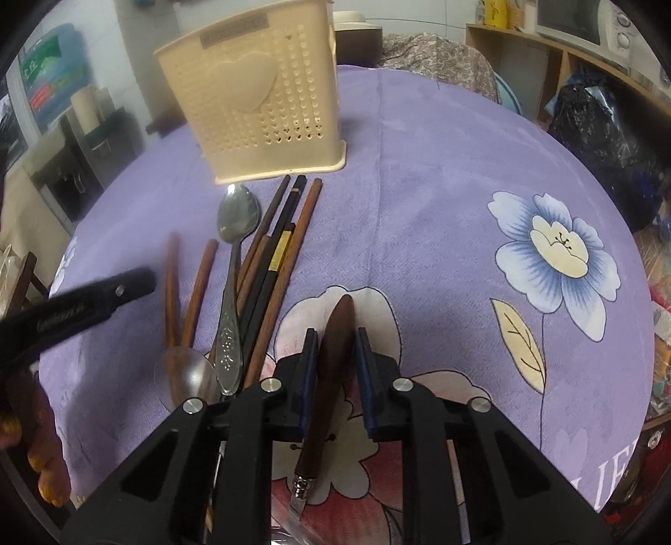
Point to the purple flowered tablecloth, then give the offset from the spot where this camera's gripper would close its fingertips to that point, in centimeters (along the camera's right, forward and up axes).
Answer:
[440, 201], offset (7.9, 5.1, 8.9)

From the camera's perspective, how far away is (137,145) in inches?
28.35

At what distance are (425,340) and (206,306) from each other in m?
0.133

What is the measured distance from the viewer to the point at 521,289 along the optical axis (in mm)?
130

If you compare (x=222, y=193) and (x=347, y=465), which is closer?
(x=347, y=465)

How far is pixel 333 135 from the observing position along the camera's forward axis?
7.63 inches

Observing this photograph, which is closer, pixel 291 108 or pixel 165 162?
pixel 291 108

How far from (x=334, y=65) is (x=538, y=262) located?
0.687 ft

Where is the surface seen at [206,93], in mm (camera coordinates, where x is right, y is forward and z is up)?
(-104, 150, 142)

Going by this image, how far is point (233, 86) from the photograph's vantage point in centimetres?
14.8

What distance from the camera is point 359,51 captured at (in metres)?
0.501

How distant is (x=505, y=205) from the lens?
17.2 centimetres

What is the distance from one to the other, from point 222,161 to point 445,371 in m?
0.245

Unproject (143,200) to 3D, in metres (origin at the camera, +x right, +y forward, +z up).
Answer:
(-0.240, 0.246, 0.088)

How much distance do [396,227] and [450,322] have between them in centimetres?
7.4

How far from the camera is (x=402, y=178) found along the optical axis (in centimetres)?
20.0

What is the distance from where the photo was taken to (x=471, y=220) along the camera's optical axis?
166 millimetres

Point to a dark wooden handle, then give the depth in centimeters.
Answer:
(337, 323), 12.3 centimeters

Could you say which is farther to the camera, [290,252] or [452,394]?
[290,252]
